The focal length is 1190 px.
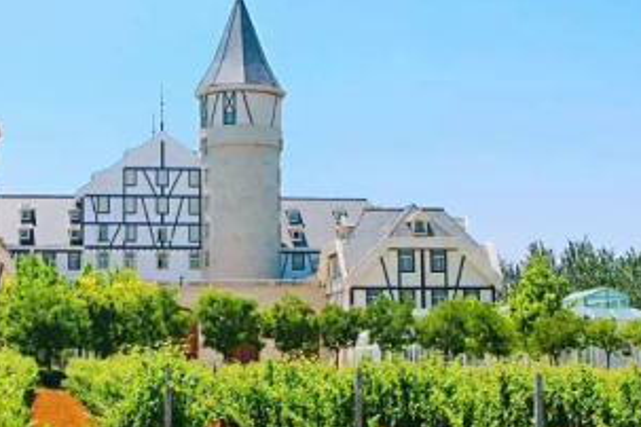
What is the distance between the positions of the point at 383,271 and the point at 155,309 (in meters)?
13.5

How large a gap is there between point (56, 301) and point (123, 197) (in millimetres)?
24295

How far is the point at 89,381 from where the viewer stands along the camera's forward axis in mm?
23667

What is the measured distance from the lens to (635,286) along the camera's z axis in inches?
2714

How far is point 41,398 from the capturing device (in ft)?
93.6

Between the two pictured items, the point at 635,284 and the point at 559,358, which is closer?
the point at 559,358

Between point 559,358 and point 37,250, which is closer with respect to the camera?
point 559,358

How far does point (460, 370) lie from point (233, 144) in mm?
39770

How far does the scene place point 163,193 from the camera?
60.4 meters

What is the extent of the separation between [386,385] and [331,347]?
29.6m

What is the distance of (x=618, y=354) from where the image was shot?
1674 inches

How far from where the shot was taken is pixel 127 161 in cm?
5993

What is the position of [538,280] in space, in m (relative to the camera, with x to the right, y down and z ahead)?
(8.01, 2.45, 45.06)

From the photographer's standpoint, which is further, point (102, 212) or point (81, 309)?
point (102, 212)

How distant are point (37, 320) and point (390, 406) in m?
18.7

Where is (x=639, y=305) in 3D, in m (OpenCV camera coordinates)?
(17.79, 5.11, 68.74)

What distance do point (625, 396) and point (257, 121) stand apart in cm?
4088

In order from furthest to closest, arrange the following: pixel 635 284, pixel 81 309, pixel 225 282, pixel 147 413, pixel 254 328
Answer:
pixel 635 284 → pixel 225 282 → pixel 254 328 → pixel 81 309 → pixel 147 413

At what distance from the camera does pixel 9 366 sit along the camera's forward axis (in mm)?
23002

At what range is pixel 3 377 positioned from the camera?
2046 cm

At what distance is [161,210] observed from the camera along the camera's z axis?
60364 millimetres

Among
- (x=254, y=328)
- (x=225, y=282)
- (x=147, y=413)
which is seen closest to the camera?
(x=147, y=413)

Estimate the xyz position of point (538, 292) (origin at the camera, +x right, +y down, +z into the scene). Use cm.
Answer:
(799, 291, 4495)
